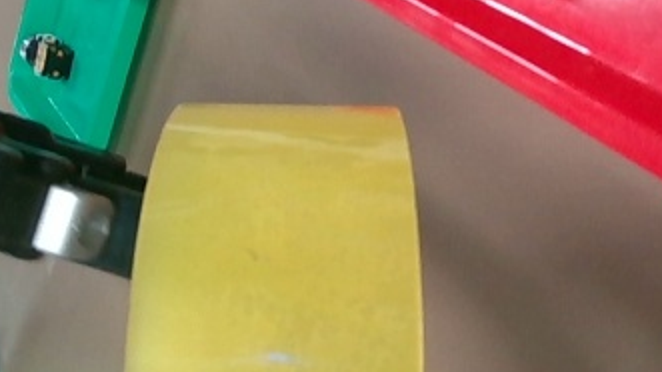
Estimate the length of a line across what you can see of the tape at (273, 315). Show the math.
True span ≈ 4.9 cm
Opposite edges: (127, 363), (423, 363)
Apparent span = 423 - 127 = 296 px
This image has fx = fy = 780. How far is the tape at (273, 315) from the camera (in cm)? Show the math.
Depth = focal length × true span / apparent span = 780 × 4.9 / 296 = 12.9 cm
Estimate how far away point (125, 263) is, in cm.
25.0
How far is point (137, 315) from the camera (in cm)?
13.1
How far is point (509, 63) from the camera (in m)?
0.341
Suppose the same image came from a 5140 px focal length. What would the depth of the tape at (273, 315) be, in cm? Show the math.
Depth = focal length × true span / apparent span = 5140 × 4.9 / 296 = 85.1 cm
